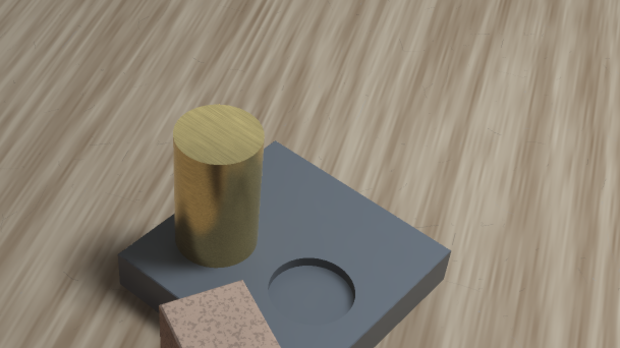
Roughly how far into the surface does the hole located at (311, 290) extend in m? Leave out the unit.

0.006

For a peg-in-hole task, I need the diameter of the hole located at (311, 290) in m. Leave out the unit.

0.042

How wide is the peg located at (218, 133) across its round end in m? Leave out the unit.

0.040

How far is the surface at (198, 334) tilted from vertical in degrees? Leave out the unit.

90

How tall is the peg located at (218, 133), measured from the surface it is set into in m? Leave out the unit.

0.067

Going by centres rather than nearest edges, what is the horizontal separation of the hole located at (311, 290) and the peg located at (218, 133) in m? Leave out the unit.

0.056

